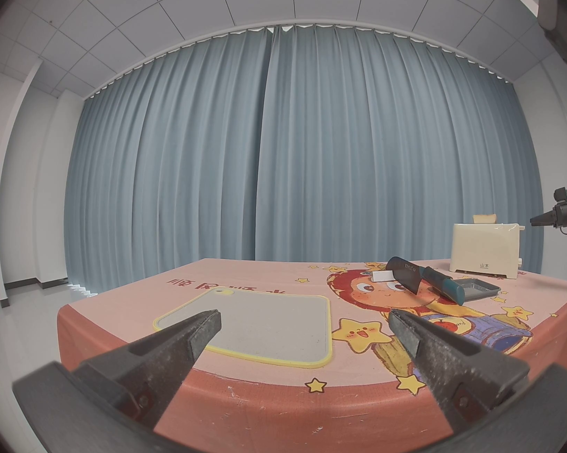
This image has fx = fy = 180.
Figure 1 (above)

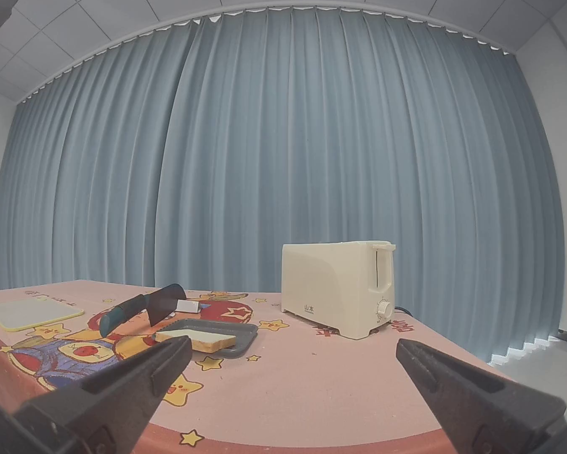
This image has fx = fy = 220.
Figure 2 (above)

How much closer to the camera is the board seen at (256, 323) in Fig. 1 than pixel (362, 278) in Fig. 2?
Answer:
85 mm
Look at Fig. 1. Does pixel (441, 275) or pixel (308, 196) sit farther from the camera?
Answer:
pixel (308, 196)
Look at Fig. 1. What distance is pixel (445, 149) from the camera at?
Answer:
about 1031 mm
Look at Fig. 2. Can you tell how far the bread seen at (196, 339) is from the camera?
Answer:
about 255 mm
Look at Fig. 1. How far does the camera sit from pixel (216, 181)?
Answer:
about 1259 mm
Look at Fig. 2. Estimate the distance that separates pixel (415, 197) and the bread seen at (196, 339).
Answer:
about 1335 mm
